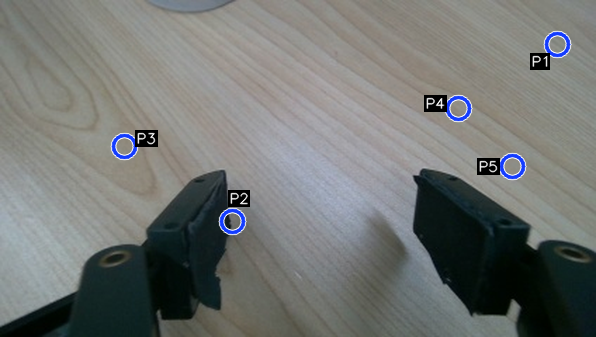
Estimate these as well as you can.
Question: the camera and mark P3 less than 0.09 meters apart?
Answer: No

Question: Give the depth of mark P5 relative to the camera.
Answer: About 0.132 meters

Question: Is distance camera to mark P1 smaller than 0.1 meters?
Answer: No

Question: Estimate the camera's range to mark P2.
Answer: About 0.107 meters

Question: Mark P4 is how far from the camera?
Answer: About 0.142 meters

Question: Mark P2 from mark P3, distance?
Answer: About 0.050 meters

